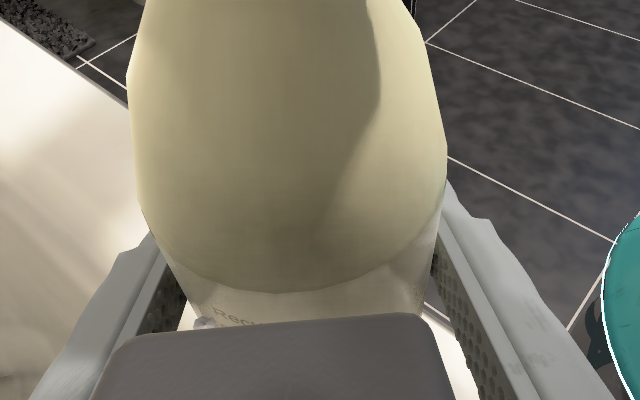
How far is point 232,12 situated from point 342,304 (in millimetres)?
56

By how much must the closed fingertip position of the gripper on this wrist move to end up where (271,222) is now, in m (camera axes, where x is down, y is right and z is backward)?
(0.003, -0.003, 0.087)

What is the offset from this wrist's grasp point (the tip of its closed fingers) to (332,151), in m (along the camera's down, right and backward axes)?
(-0.008, 0.006, 0.093)

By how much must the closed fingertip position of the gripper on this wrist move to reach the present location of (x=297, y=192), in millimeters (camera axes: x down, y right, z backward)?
(-2, 1, 91)

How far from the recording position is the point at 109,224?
0.248 metres

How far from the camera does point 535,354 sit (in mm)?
86

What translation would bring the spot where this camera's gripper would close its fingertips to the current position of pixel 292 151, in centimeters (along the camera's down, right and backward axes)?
(-0.8, 0.1, 9.5)

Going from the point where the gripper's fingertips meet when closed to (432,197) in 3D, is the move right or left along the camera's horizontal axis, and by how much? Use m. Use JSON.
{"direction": "right", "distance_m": 0.026}

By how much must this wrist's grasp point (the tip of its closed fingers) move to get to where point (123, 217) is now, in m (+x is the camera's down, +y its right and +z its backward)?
(0.008, -0.092, -0.082)

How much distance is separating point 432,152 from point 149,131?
49 millimetres

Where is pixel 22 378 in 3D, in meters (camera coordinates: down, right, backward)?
(0.210, -0.350, -0.602)

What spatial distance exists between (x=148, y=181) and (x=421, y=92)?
49mm

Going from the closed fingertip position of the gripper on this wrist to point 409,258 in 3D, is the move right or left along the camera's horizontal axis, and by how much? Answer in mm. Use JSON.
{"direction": "right", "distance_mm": 22}

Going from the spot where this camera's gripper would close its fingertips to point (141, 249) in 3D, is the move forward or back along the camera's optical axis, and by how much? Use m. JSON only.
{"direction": "back", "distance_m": 0.039}

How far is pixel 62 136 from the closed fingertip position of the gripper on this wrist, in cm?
19.1

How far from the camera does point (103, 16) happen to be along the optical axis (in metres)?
1.101

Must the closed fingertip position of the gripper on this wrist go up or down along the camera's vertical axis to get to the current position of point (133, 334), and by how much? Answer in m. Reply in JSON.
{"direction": "down", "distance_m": 0.026}

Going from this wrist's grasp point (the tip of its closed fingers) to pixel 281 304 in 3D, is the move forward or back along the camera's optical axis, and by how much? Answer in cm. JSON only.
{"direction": "back", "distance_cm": 7.4}

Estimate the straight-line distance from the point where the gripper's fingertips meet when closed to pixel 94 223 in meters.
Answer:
0.137

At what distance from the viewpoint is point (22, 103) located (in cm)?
31.3
